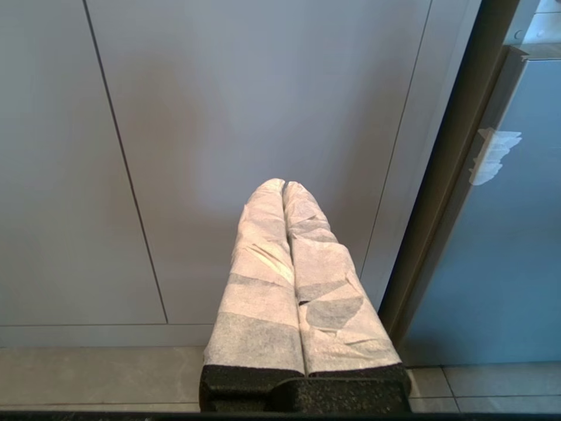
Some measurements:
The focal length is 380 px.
how far away is the point at column 369, row 115 from the camera in this shot
Tell me briefly.
=> About 60.9 cm.
Tell me the distance from the camera to the point at column 38, row 220. Tell me briefly.
=> Roughly 67.2 cm from the viewpoint.
How far off is the point at column 478, row 267 from whoever took this picture? Answer in a sentence.
=> The point at column 478, row 267 sits about 72.9 cm away.
State how much farther from the camera the point at column 64, row 240 is than the point at column 463, row 126. Tell me briefly.
=> About 10.1 cm further away.
Which is the more faraway one, the point at column 87, row 96 or the point at column 463, row 350? Answer in a sentence.
=> The point at column 463, row 350 is more distant.
